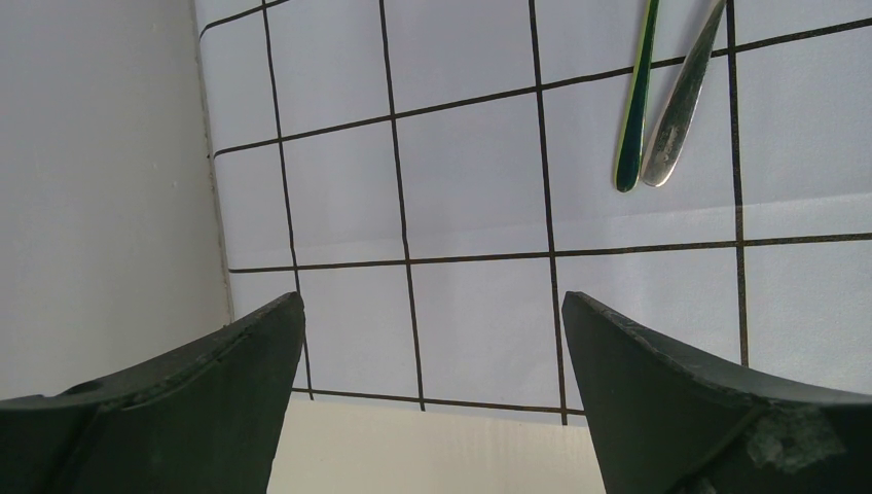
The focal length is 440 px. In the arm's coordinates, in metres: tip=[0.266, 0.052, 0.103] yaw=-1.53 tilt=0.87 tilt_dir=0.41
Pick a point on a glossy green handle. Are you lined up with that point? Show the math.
Glossy green handle: at (627, 160)
Going straight down, the gripper lands at: (505, 267)
Gap right in the picture ≈ 0.059 m
Gap up in the picture ≈ 0.054 m
Picture right, in the arm's axes = (cos(yaw), sin(yaw)) = (cos(-1.53), sin(-1.53)) = (0.041, -0.999)
Picture up, in the arm's axes = (-sin(yaw), cos(yaw)) = (0.999, 0.041)
Move = gap right · picture right + gap up · picture up = 0.059 · (0.041, -0.999) + 0.054 · (0.999, 0.041) = (0.056, -0.057) m
Target = tip + move = (0.266, 0.052) + (0.056, -0.057) = (0.322, -0.005) m
Length of the move = √(0.056² + (-0.057)²) = 0.080 m
Lined up (within 0.02 m)? 0.080 ≥ 0.02, so no
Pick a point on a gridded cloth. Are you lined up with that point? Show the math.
Gridded cloth: at (415, 115)
Going straight down, the gripper lands at: (505, 267)
Gap right in the picture ≈ -0.051 m
Gap up in the picture ≈ 0.083 m
Picture right, in the arm's axes = (cos(yaw), sin(yaw)) = (cos(-1.53), sin(-1.53)) = (0.041, -0.999)
Picture up, in the arm's axes = (-sin(yaw), cos(yaw)) = (0.999, 0.041)
Move = gap right · picture right + gap up · picture up = -0.051 · (0.041, -0.999) + 0.083 · (0.999, 0.041) = (0.081, 0.054) m
Target = tip + move = (0.266, 0.052) + (0.081, 0.054) = (0.347, 0.106) m
Length of the move = √(0.081² + 0.054²) = 0.097 m
Lined up (within 0.02 m)? 0.097 ≥ 0.02, so no
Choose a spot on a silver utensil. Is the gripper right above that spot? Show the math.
Silver utensil: at (677, 117)
Going straight down, the gripper lands at: (505, 267)
Gap right in the picture ≈ 0.079 m
Gap up in the picture ≈ 0.071 m
Picture right, in the arm's axes = (cos(yaw), sin(yaw)) = (cos(-1.53), sin(-1.53)) = (0.041, -0.999)
Picture up, in the arm's axes = (-sin(yaw), cos(yaw)) = (0.999, 0.041)
Move = gap right · picture right + gap up · picture up = 0.079 · (0.041, -0.999) + 0.071 · (0.999, 0.041) = (0.074, -0.076) m
Target = tip + move = (0.266, 0.052) + (0.074, -0.076) = (0.340, -0.024) m
Length of the move = √(0.074² + (-0.076)²) = 0.106 m
Lined up (within 0.02 m)? 0.106 ≥ 0.02, so no
